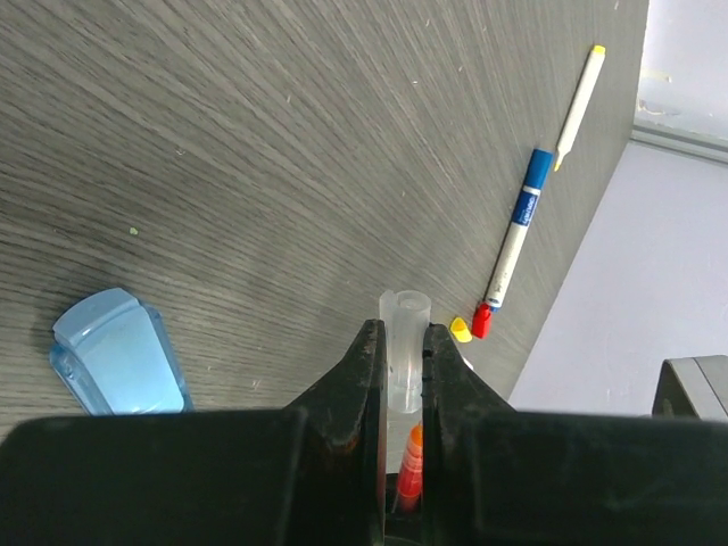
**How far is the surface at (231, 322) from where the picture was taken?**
approx. 18.2 centimetres

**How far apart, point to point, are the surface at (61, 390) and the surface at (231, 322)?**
approx. 5.6 centimetres

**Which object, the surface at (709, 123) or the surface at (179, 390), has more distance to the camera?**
the surface at (709, 123)

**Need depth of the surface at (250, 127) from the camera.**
approx. 15.6 centimetres

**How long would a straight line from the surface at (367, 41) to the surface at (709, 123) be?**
approx. 75.1 centimetres

